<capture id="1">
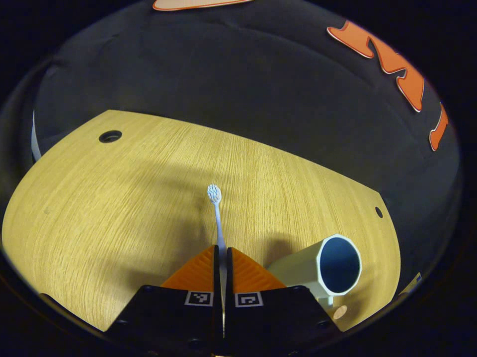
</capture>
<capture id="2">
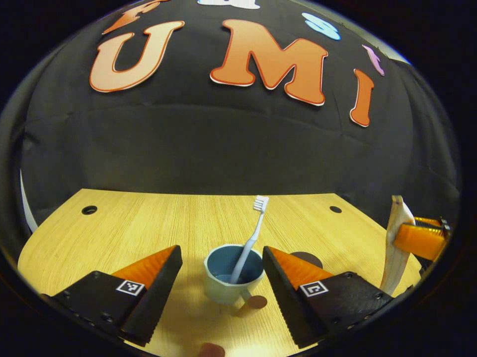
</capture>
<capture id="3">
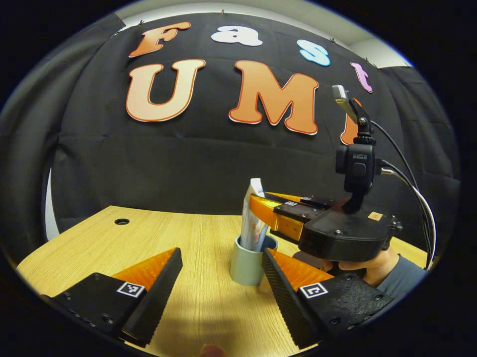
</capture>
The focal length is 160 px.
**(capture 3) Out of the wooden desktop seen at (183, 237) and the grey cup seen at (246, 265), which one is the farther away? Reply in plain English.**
Farther: the wooden desktop

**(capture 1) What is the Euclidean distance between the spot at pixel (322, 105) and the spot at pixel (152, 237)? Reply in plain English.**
About 17.0in apart.

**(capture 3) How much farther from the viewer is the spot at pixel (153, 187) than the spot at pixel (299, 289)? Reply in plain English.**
It's 19.0in farther away.

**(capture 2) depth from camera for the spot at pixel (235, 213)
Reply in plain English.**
I'd estimate 17.1in.

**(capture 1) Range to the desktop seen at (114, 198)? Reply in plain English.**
It's roughly 6.7in from the lens.

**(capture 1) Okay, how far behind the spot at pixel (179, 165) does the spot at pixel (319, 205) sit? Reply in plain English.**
Close to 1.9in.

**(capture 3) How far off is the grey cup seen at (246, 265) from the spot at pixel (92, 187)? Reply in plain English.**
That's roughly 28.2in.

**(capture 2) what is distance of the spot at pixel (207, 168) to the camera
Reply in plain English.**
Roughly 18.7in from the viewpoint.

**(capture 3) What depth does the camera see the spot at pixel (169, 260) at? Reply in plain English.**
About 4.2in from the camera.

